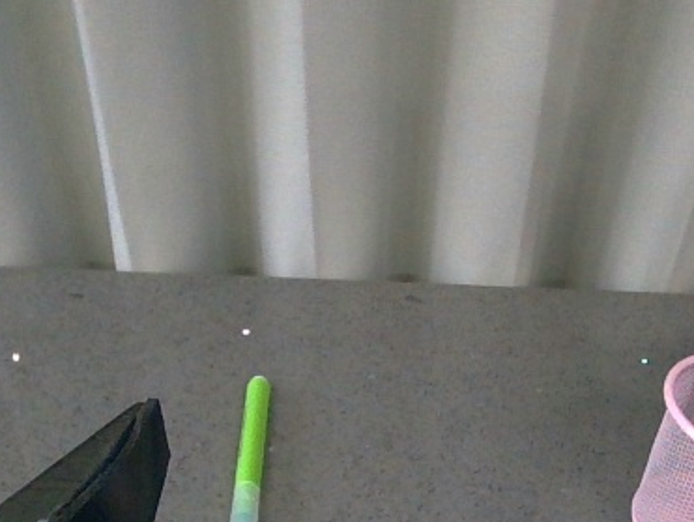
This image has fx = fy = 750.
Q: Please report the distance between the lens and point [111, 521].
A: 3.3in
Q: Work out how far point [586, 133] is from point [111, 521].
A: 23.4in
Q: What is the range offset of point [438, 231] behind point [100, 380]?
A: 4.7in
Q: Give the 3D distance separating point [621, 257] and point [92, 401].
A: 17.6in
